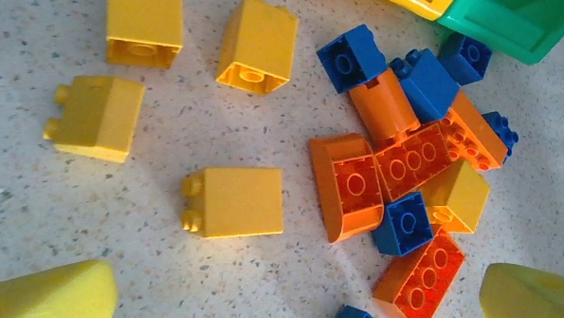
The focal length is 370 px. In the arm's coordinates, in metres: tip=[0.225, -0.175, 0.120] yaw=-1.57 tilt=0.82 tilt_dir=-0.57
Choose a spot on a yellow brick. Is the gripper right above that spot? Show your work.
Yellow brick: at (233, 202)
Spot straight below the gripper: (189, 248)
Offset right in the picture: about 0.011 m
Offset up in the picture: about 0.023 m
Picture right, in the arm's axes = (cos(yaw), sin(yaw)) = (cos(-1.57), sin(-1.57)) = (0.001, -1.000)
Picture up, in the arm's axes = (-sin(yaw), cos(yaw)) = (1.000, 0.001)
Move = offset right * picture right + offset up * picture up = 0.011 * (0.001, -1.000) + 0.023 * (1.000, 0.001) = (0.023, -0.011) m
Target = tip + move = (0.225, -0.175) + (0.023, -0.011) = (0.248, -0.186) m
Length of the move = sqrt(0.023^2 + (-0.011)^2) = 0.025 m
Lined up (within 0.02 m)? 0.025 >= 0.02, so no
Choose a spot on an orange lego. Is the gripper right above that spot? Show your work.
Orange lego: at (343, 158)
Spot straight below the gripper: (189, 248)
Offset right in the picture: about 0.080 m
Offset up in the picture: about 0.050 m
Picture right, in the arm's axes = (cos(yaw), sin(yaw)) = (cos(-1.57), sin(-1.57)) = (0.001, -1.000)
Picture up, in the arm's axes = (-sin(yaw), cos(yaw)) = (1.000, 0.001)
Move = offset right * picture right + offset up * picture up = 0.080 * (0.001, -1.000) + 0.050 * (1.000, 0.001) = (0.050, -0.080) m
Target = tip + move = (0.225, -0.175) + (0.050, -0.080) = (0.275, -0.255) m
Length of the move = sqrt(0.050^2 + (-0.080)^2) = 0.094 m
Lined up (within 0.02 m)? 0.094 >= 0.02, so no
